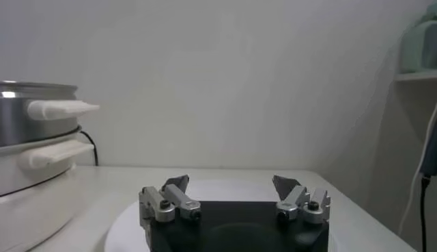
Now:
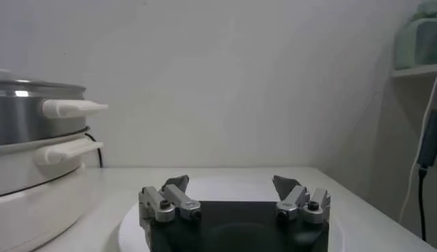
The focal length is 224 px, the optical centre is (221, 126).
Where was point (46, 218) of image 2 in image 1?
[31, 224]
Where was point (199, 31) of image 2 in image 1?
[199, 28]
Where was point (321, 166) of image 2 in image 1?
[321, 170]
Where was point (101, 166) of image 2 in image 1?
[96, 164]
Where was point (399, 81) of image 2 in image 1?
[404, 85]
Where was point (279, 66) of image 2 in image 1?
[280, 66]
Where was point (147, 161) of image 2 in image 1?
[143, 160]
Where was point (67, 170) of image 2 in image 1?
[54, 174]
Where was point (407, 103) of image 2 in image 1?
[412, 107]
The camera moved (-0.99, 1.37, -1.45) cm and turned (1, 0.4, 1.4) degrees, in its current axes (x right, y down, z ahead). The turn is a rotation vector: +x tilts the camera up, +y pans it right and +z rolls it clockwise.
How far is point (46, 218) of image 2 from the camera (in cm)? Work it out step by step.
Same point in image 1: (31, 224)
Lens distortion: small
Corrected for the turn = (31, 224) rotated by (-1, -0.4, -1.4) degrees = (29, 234)
Parallax in x = 29 − 46 = -17 px
Pixels from centre = 29 − 221 = -192 px
Depth = (focal length × move right − pixels from centre × move ahead) ÷ parallax = (224 × (-0.99) − (-192) × (-1.45)) ÷ (-17) = (-221.76 − 278.4) ÷ (-17) = -500.16 ÷ (-17) = 29.4 cm
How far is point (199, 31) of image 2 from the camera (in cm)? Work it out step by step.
Same point in image 1: (199, 28)
Lens distortion: small
Corrected for the turn = (199, 28) rotated by (-1, -0.4, -1.4) degrees = (195, 33)
Parallax in x = 195 − 199 = -4 px, too small to triangulate
Depth by eye ≈ 62.1 cm
